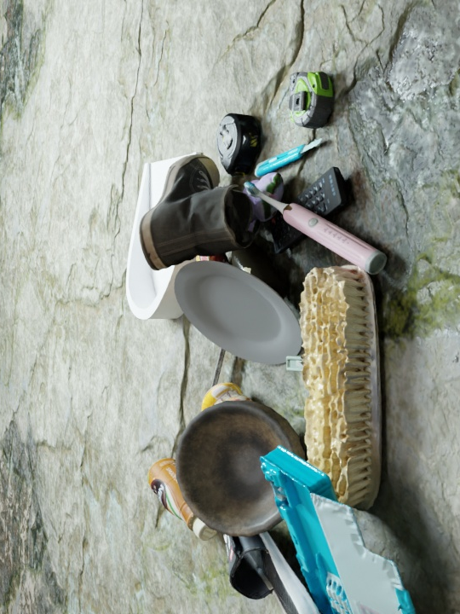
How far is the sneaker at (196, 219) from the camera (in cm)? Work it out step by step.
Opposite edges: (196, 154), (196, 257)
True size parallel to the image plane ~ 13.1 cm
Apparent size = 257 - 154 = 103 px
Focal length ~ 780 px
Depth = focal length * true size / apparent size = 780 * 13.1 / 103 = 99.2 cm
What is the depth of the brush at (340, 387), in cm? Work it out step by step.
Opposite edges: (338, 265), (348, 505)
True size parallel to the image plane ~ 26.0 cm
Apparent size = sqrt((348 - 338)**2 + (505 - 265)**2) = 240 px
Depth = focal length * true size / apparent size = 780 * 26.0 / 240 = 84.5 cm
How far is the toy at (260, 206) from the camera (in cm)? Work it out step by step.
Opposite edges: (279, 173), (249, 229)
True size parallel to the image plane ~ 8.0 cm
Apparent size = sqrt((279 - 249)**2 + (229 - 173)**2) = 64 px
Depth = focal length * true size / apparent size = 780 * 8.0 / 64 = 97.5 cm
